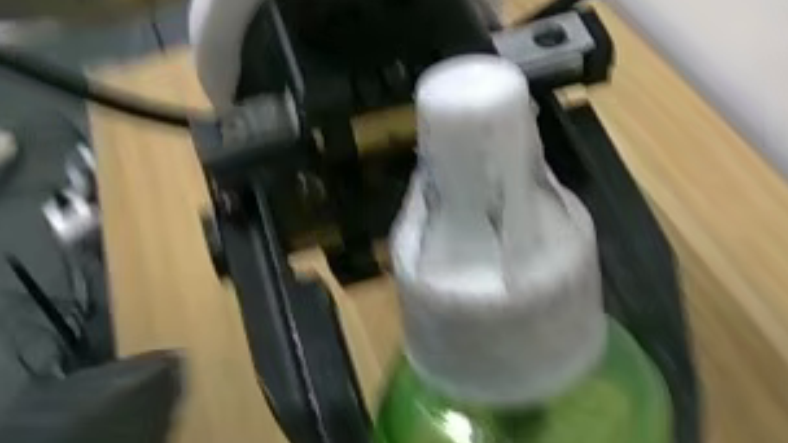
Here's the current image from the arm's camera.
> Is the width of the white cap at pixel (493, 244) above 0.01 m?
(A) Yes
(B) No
A
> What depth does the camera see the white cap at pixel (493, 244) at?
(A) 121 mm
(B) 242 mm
A
